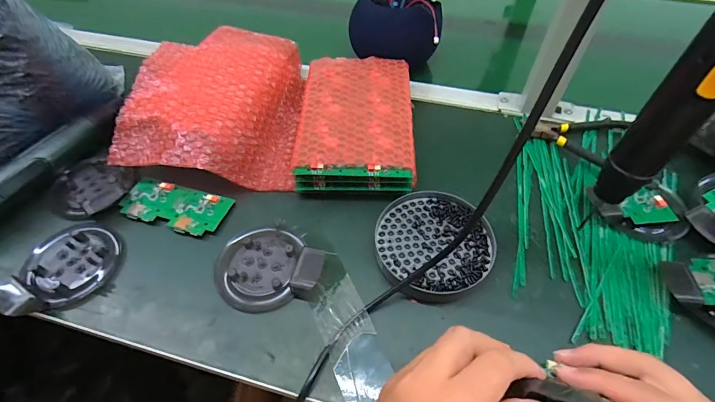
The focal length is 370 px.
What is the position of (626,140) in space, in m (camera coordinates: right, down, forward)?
(0.189, -0.043, 0.260)

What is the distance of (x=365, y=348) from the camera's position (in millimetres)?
314

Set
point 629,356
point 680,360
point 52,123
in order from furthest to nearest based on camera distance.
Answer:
point 52,123, point 680,360, point 629,356

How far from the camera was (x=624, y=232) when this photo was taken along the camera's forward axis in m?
0.381

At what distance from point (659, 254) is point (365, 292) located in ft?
0.960

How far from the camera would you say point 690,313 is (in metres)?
0.323

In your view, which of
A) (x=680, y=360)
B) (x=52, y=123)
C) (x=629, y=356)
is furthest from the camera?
(x=52, y=123)

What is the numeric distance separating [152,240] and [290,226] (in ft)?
0.461

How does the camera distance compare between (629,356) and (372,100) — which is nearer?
(629,356)

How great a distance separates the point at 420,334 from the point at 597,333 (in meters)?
0.152

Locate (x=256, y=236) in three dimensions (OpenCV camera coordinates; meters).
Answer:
(-0.103, 0.036, 0.378)

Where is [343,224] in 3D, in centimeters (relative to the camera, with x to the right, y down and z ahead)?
(-1.5, 2.6, 39.9)

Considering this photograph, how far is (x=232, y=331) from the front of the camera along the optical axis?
32.4cm

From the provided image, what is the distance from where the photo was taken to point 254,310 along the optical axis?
33.4cm

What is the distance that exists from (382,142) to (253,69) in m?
0.195

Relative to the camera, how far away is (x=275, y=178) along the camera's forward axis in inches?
16.84

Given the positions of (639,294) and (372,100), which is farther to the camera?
(372,100)

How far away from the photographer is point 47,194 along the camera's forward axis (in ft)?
1.357

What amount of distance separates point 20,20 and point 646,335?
67.9 centimetres

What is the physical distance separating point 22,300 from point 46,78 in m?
0.242

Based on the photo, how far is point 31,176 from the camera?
0.401m

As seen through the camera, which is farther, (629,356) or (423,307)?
(423,307)

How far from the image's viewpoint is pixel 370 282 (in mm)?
346
